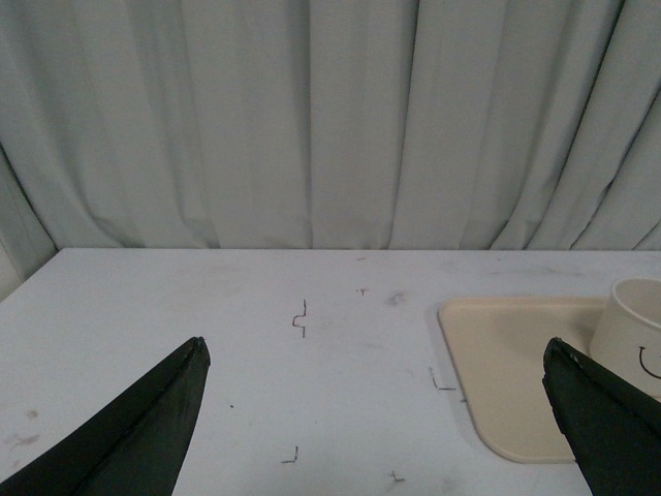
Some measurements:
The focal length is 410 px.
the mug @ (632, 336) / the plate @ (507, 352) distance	12.2 cm
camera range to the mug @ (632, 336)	36.1 cm
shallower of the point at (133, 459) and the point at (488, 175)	The point at (133, 459)
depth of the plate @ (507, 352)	45.4 cm
